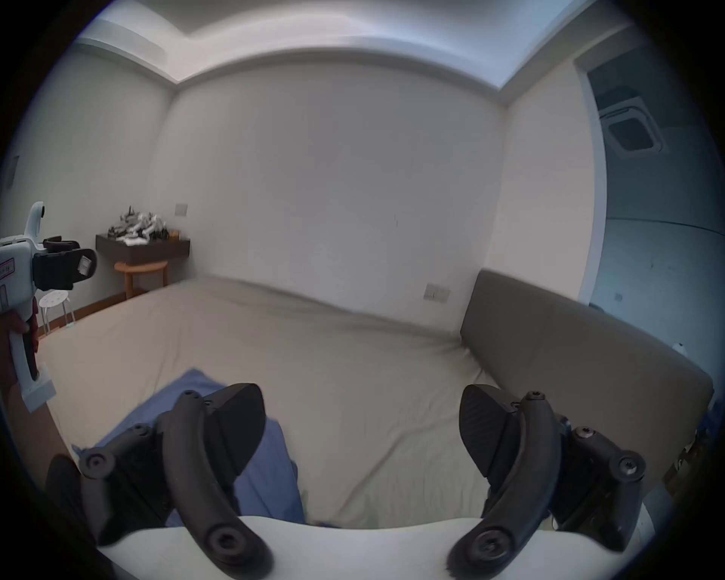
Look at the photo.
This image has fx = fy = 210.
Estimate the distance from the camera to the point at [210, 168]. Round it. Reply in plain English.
Maybe 4 feet.
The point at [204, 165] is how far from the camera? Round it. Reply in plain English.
It's about 4 feet away.
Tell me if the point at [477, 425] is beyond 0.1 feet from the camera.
Yes.
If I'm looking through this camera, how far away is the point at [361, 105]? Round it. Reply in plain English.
The point at [361, 105] sits about 4 feet away.
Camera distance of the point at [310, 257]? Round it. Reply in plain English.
The camera is 5 feet from the point at [310, 257].
